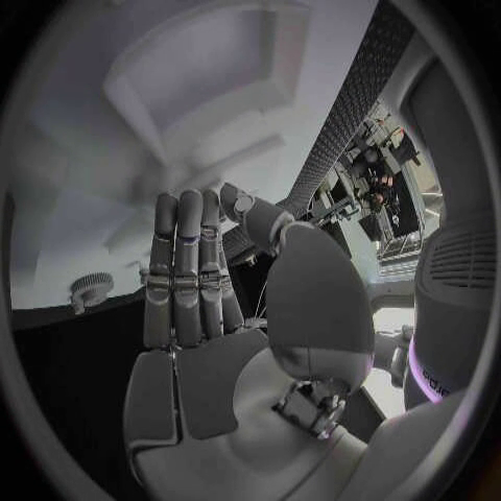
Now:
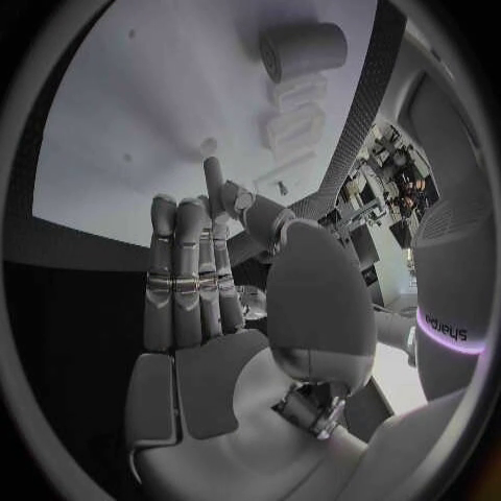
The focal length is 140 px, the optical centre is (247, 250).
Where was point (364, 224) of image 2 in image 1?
[336, 222]
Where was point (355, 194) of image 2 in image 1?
[326, 192]
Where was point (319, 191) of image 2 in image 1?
[289, 197]
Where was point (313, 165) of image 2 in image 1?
[280, 163]
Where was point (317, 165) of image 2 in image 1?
[287, 163]
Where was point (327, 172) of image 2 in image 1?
[301, 173]
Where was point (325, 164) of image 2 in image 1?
[299, 161]
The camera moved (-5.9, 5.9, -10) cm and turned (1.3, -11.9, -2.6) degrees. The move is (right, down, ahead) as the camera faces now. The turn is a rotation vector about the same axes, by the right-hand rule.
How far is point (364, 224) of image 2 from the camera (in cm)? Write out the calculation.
Match in image 1: (336, 222)
Lens distortion: too large to triangulate
Estimated depth ≈ 107.5 cm
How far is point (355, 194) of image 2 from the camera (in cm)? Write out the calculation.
Match in image 1: (326, 192)
Lens distortion: too large to triangulate
Estimated depth ≈ 118.5 cm
